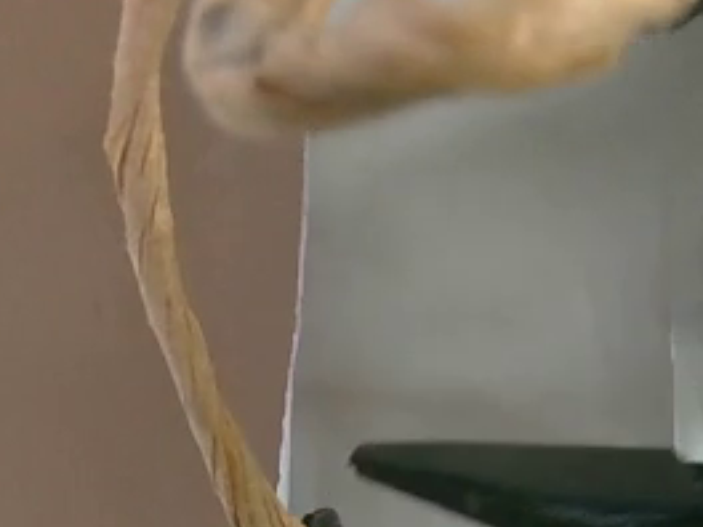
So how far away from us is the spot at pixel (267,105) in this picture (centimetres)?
10.5 centimetres.
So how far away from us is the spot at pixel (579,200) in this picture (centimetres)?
23.5 centimetres.
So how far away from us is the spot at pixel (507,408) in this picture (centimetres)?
25.6 centimetres.
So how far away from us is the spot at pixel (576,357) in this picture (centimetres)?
24.1 centimetres.
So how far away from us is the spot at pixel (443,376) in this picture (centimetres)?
26.7 centimetres.
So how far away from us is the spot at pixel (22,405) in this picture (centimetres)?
23.8 centimetres.
